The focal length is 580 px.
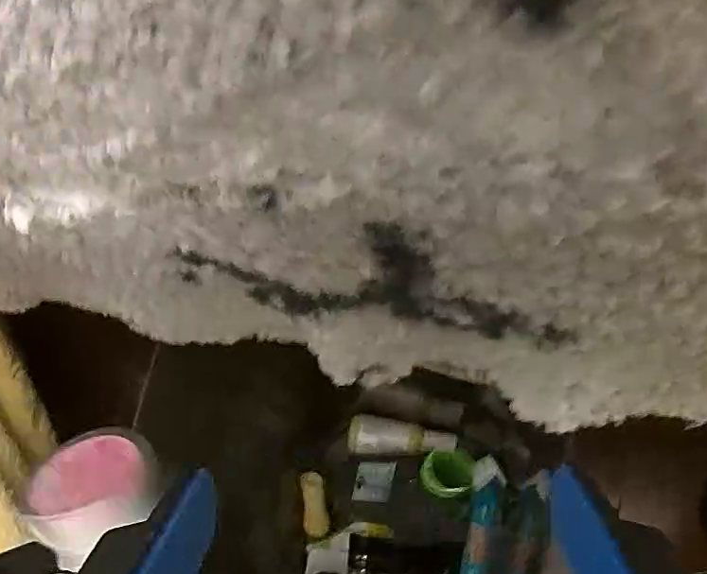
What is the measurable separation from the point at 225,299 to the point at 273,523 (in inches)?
12.30

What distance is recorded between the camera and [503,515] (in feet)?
1.227

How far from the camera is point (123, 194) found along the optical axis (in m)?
0.117

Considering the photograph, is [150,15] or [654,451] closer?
[150,15]

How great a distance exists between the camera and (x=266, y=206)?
0.351 ft

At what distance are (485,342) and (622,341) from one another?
0.107 ft

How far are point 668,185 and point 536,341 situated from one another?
59 mm

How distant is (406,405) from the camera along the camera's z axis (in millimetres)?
433

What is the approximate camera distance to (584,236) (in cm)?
8.5

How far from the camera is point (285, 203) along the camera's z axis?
104mm

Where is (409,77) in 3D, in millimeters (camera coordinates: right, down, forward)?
(7, -26, 69)

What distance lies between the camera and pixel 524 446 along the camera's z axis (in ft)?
1.279

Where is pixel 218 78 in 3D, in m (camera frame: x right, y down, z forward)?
(-0.019, -0.030, 0.078)

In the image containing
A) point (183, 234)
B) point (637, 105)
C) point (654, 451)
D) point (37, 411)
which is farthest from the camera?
point (37, 411)

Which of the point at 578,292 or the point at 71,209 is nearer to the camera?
the point at 578,292

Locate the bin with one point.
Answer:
(90, 480)

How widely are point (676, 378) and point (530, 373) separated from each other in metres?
0.035

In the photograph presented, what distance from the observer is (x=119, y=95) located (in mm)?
86
